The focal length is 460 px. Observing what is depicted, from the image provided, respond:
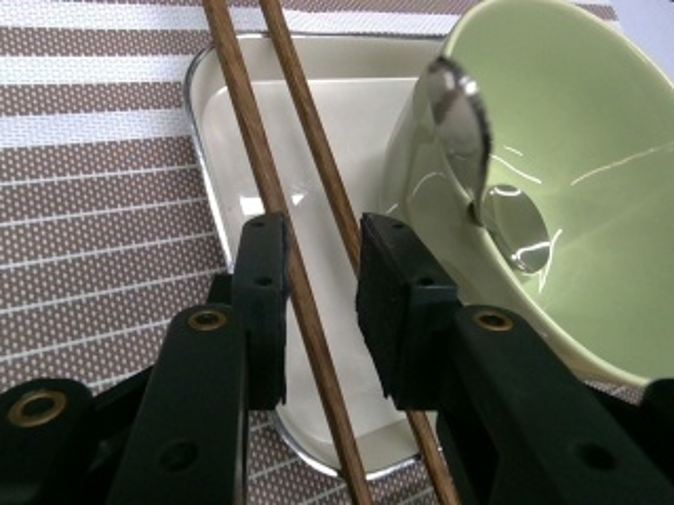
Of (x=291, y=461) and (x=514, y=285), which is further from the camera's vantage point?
(x=291, y=461)

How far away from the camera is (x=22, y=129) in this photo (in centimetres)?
13.2

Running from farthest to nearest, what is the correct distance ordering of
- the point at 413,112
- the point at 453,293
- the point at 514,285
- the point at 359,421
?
the point at 359,421, the point at 413,112, the point at 514,285, the point at 453,293

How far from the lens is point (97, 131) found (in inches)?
5.61

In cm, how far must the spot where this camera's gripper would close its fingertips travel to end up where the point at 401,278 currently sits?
3.4

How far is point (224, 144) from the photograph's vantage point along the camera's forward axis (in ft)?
0.519

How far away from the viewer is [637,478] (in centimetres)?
4.8

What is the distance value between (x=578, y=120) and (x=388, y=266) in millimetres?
138

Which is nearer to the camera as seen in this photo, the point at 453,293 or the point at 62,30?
the point at 453,293

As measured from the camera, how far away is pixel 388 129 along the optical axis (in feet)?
0.640

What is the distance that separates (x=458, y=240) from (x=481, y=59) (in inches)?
2.96

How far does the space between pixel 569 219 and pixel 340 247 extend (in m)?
0.101

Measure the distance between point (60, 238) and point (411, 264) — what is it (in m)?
0.105

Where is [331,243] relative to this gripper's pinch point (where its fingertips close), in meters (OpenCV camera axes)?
(-0.001, -0.005, 0.053)

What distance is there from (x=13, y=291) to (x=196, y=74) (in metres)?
0.087

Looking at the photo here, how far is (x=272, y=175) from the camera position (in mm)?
138

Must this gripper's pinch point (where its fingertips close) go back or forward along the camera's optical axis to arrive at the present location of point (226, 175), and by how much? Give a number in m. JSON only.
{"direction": "forward", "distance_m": 0.043}

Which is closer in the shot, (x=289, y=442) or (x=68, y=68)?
(x=289, y=442)

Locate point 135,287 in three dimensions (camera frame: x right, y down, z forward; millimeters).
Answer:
(-61, 11, 133)

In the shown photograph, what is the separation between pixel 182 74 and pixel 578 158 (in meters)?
0.157

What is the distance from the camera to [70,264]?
127 mm

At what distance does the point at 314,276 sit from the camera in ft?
0.514

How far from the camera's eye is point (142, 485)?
43mm

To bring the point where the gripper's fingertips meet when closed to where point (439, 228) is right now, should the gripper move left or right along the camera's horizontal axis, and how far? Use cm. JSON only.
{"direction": "right", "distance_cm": 2.7}

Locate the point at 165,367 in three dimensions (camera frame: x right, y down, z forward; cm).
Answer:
(-2.3, 1.5, 5.8)

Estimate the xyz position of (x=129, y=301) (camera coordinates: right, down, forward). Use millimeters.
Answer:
(-62, 15, 131)

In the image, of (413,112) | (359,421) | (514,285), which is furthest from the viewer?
(359,421)
